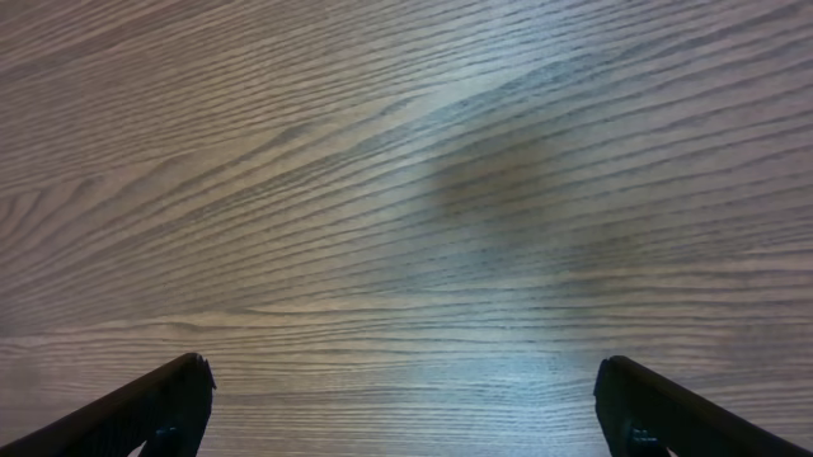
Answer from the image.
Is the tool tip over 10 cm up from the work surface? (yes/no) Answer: yes
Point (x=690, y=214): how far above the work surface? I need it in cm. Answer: 0.0
